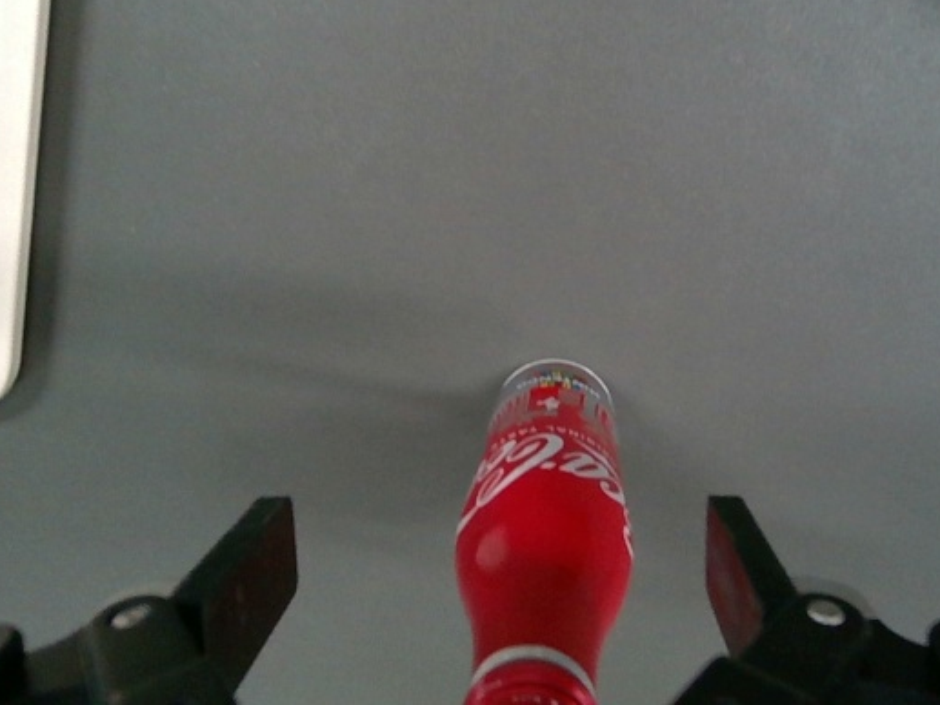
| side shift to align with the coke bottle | Right 11 millimeters. |
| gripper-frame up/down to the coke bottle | Down 20 millimeters. |
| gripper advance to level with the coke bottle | 28 millimeters. |
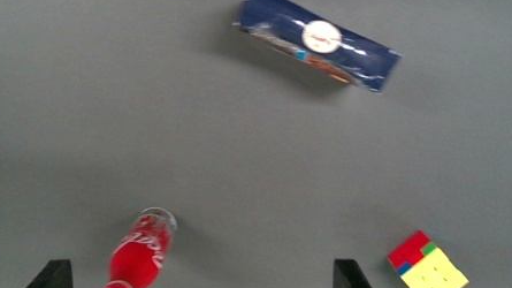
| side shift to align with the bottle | Left 82 millimeters. |
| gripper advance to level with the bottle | 279 millimeters. |
